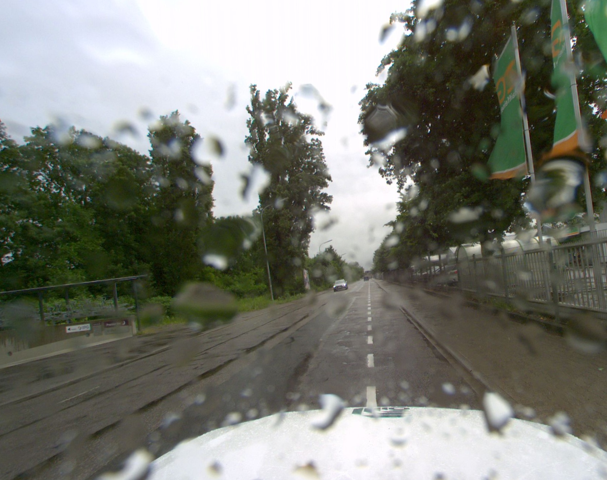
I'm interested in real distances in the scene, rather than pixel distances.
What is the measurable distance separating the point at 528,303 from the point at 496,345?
2.68 meters

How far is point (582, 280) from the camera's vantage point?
17.2 ft

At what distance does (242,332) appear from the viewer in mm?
13231

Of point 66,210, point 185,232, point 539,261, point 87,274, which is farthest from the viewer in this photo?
point 185,232

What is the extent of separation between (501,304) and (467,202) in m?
3.65

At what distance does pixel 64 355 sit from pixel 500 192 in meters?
21.3

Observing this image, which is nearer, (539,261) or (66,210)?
(539,261)

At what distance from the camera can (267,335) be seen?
10884 millimetres

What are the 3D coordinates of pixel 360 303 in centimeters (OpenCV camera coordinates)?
(325, 351, 1920)

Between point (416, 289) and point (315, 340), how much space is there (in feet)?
59.9

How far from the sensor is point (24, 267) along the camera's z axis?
39.3 metres

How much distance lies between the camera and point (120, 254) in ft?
151

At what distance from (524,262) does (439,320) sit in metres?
2.96

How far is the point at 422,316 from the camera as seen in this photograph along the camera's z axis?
423 inches

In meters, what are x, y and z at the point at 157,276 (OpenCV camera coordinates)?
(-20.83, 5.69, 57.58)

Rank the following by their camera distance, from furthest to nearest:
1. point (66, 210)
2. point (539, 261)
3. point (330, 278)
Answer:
point (330, 278) → point (66, 210) → point (539, 261)

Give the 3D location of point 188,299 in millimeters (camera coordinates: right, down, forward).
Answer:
(-15159, 8301, 52348)

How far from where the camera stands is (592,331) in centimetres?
466

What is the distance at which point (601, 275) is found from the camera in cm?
486

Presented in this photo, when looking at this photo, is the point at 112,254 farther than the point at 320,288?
No

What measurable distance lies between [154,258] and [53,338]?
129 ft

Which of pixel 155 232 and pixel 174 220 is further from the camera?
pixel 155 232

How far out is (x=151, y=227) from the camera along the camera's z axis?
5849 cm
